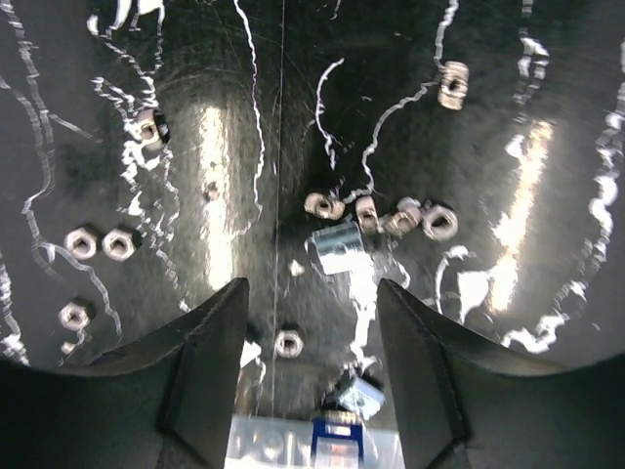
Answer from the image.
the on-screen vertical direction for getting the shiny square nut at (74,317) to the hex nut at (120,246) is up
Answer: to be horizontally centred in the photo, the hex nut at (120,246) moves right.
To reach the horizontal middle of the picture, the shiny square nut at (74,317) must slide right.
